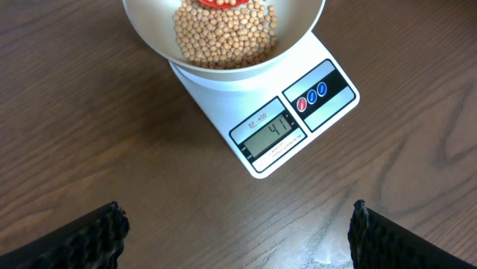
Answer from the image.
Input: Identify whether the end effector should move up or down in the wrist image to point at the bowl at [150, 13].
Output: up
Input: How much further along its pointing direction must the tool tip go to reach the level of the scale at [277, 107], in centimeters?
Output: 17.6
Input: sideways offset the bowl vs gripper
Report lengths in centimeters. Count right as positive.
Output: -8.4
Input: How far would the fingers have to move in a straight line to touch the display at [277, 128], in centimeters?
Output: 17.4
Input: Estimate how much forward motion is left before the fingertips come level with the bowl. Report lengths in centimeters.
Output: 18.0
